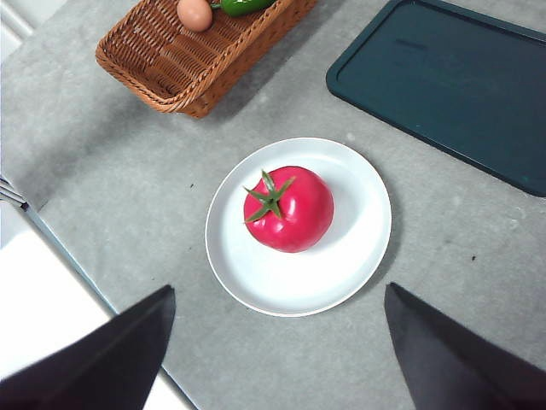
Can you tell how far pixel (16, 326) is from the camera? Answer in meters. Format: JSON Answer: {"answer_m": 0.436}
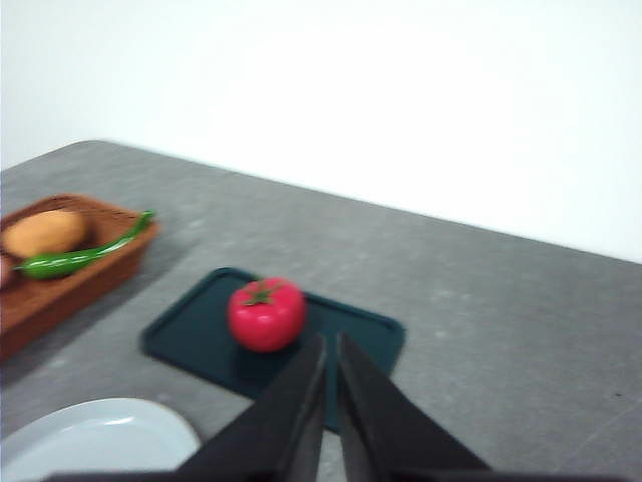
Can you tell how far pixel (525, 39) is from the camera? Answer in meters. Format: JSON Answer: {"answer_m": 0.588}
